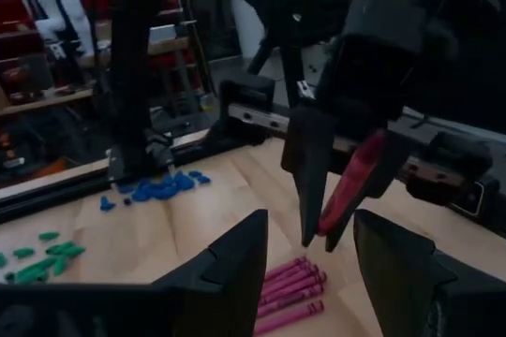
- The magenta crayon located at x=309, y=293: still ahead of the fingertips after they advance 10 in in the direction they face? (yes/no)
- no
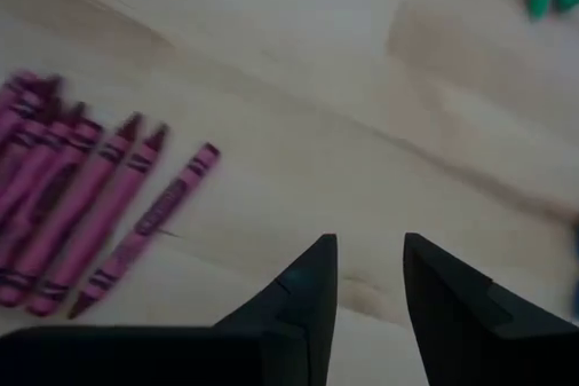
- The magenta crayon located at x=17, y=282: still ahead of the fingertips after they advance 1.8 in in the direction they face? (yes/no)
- no
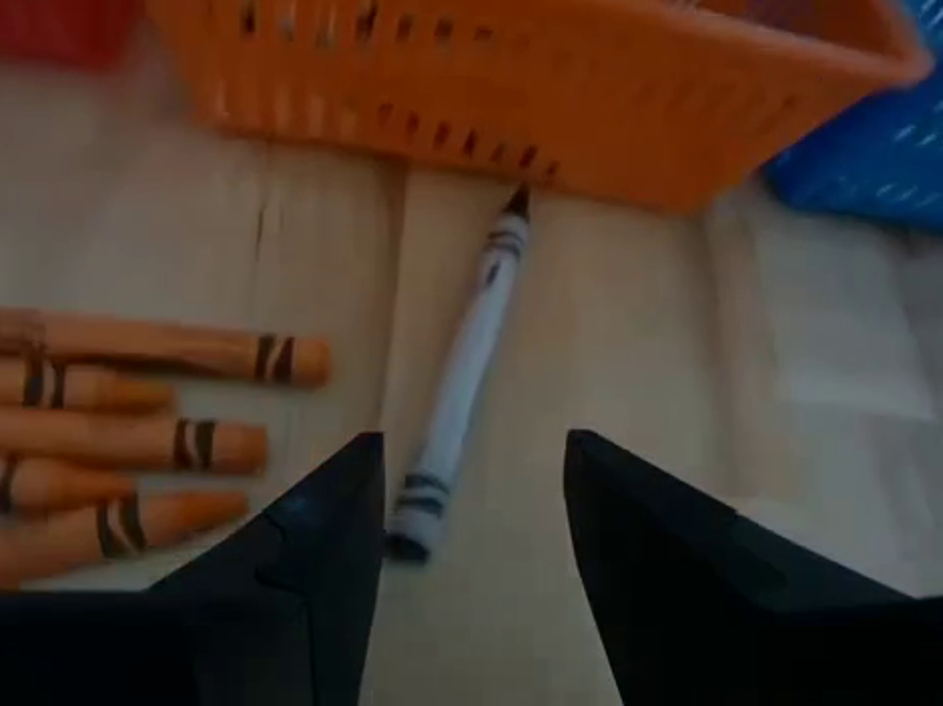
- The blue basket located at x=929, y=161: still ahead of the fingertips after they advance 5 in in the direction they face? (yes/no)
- no
